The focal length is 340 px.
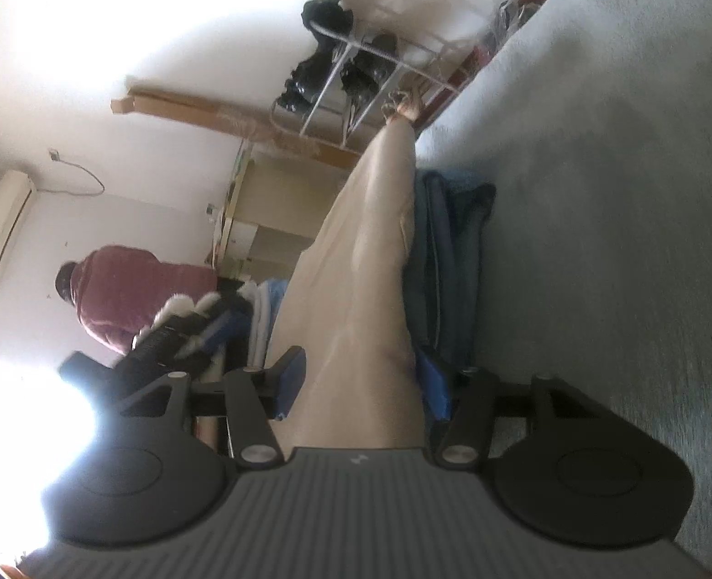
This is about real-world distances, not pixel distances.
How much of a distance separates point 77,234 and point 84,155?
2.487 ft

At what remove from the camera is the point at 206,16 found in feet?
3.45

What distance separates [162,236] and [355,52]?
7.755 feet

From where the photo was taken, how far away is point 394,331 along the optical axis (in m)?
0.13

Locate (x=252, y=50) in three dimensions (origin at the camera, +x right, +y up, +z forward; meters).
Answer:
(-0.486, 1.107, 1.245)

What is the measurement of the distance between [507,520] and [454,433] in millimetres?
26

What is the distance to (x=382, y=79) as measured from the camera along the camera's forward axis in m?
1.04

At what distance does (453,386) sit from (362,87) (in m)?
1.28

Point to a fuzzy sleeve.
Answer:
(184, 308)

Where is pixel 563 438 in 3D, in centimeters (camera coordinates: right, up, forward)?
(4.2, -3.1, 5.6)

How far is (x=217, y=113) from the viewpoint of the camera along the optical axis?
5.239 feet

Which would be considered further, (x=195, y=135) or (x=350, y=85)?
(x=195, y=135)

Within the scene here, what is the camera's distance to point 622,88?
0.09m

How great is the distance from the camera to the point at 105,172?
2.22 meters

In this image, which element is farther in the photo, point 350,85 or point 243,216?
point 243,216

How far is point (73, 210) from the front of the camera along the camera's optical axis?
7.719ft

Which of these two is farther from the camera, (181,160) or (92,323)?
(181,160)

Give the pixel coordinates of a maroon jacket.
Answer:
(124,294)

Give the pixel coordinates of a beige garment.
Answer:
[366, 277]

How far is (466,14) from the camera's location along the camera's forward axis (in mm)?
978
